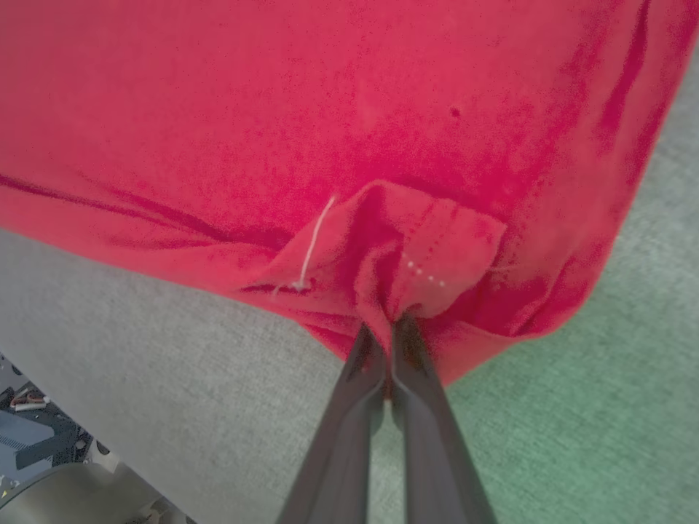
Q: Which is the more faraway one, pixel x=218, y=482 or pixel x=277, y=129?
A: pixel x=218, y=482
Q: Distance from camera: which is greater, pixel x=505, y=395 or pixel x=142, y=158?
A: pixel x=142, y=158
Q: Pixel x=467, y=336 to pixel x=505, y=395, how far, in centimetres?
A: 2.0
Q: Estimate how far from the lens pixel x=467, y=336 is. (in centimetres)
A: 9.6
Q: Checking: how far is pixel x=381, y=300 from my camera right now, in centimetres?
A: 9.7
Q: How far away from the viewer does pixel x=536, y=105 sit, in centimetres?
A: 8.7
Q: how far apart pixel x=381, y=300 and pixel x=218, y=482
(in centimetres)
A: 9.9
Q: Work out how far pixel x=277, y=129 is from pixel x=536, y=105. (in centimetres)
A: 7.4
